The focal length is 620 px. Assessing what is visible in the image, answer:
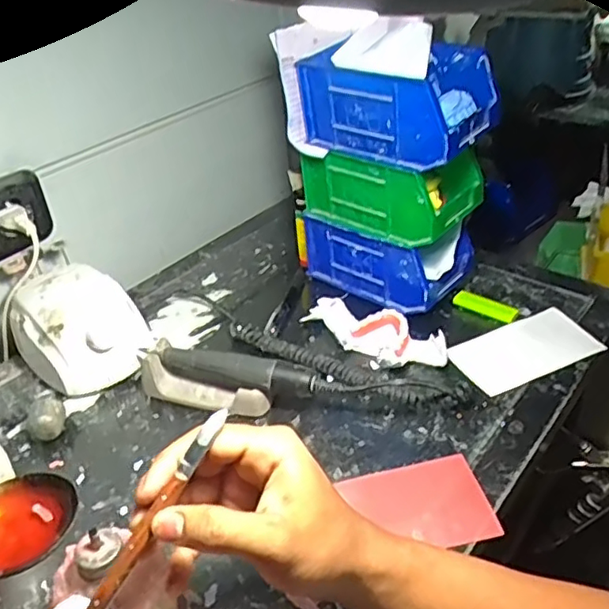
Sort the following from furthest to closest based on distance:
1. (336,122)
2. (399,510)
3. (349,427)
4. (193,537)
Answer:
(336,122) → (349,427) → (399,510) → (193,537)

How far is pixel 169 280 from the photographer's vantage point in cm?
75.3

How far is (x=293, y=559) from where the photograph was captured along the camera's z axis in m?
0.321

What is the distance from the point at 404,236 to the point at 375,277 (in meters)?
0.071

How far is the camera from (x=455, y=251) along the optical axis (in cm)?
64.6

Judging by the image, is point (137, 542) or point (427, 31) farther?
point (427, 31)

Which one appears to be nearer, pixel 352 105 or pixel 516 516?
pixel 352 105

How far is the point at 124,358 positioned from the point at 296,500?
310mm

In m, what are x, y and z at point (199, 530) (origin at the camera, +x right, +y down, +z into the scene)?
(-0.054, 0.116, 0.316)

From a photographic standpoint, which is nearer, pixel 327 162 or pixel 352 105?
pixel 352 105

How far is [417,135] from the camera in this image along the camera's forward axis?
54.2cm

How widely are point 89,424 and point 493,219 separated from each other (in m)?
0.756

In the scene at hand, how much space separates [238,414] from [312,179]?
26.5 cm

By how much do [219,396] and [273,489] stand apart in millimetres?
235

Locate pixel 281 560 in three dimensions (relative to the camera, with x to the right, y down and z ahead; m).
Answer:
(-0.012, 0.132, 0.319)

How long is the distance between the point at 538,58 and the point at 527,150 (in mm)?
160

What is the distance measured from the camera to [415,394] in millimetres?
545

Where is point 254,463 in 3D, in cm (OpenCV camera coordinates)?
(-2.9, 9.1, 35.1)

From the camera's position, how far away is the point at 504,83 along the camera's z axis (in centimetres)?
116.3

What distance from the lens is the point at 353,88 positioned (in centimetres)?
56.6

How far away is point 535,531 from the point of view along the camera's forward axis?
66.7 centimetres

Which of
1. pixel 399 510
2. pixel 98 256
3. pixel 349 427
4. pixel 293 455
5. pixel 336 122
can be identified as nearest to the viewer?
pixel 293 455

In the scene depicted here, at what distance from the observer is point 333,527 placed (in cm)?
34.0
